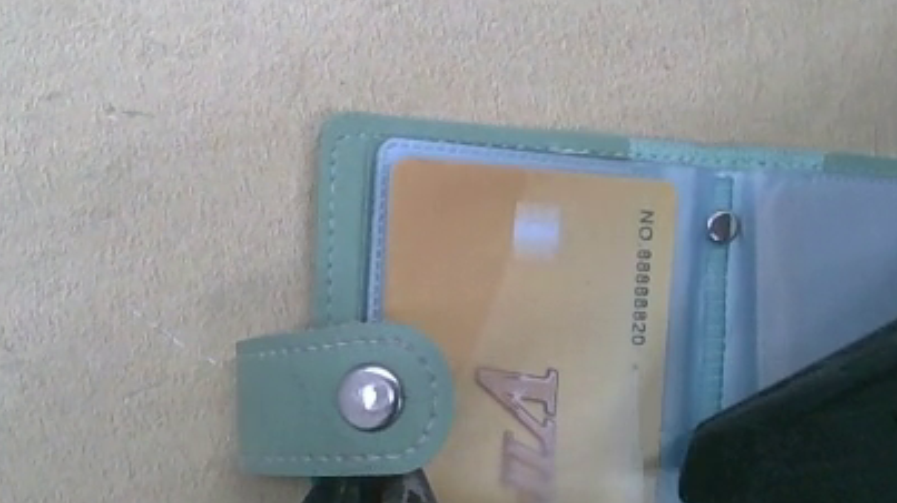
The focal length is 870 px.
1. In comparison with the grey-green folding card holder located at column 804, row 248, is the orange-gold card located at column 533, row 270 positioned left or right in the photo?
Left.
2. Would a 8.7 cm forward shift leave the gripper's fingertips beyond the grey-green folding card holder located at column 804, row 248? (yes/no)
Yes.
